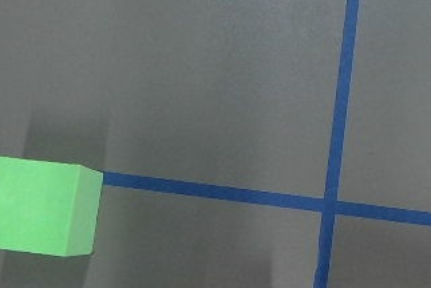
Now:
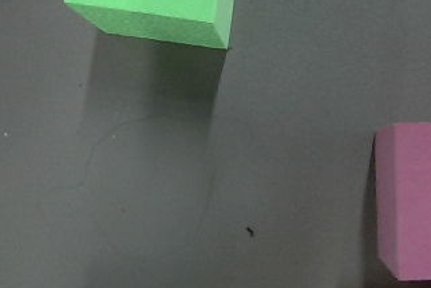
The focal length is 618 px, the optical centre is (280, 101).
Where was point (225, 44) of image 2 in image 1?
[89, 252]
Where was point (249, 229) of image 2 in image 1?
out of view
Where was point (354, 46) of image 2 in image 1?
[174, 248]
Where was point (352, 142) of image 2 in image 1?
out of view
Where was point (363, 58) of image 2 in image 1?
[180, 256]
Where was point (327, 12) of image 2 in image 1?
[157, 226]
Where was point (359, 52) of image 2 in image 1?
[178, 252]
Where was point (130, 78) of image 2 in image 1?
[28, 274]
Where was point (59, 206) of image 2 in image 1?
out of view
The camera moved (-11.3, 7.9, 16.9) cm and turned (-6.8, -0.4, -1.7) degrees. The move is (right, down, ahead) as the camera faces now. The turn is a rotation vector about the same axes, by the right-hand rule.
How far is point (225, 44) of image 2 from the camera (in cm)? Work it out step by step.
In image 1: (89, 252)
Lens distortion: small
Without the rotation = (89, 252) rotated by (6.8, 0.4, 1.7) degrees = (94, 170)
Shift in x = 94 - 225 = -131 px
Pixels from centre = 94 - 280 = -186 px
Depth = (focal length * move right - pixels from centre * move ahead) / shift = (618 * (-11.3) - (-186) * 16.9) / (-131) = (-6983.4 - (-3143.4)) / (-131) = -3840 / (-131) = 29.3 cm
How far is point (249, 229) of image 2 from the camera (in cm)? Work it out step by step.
In image 1: out of view, so can't triangulate
Depth by eye: about 29.3 cm
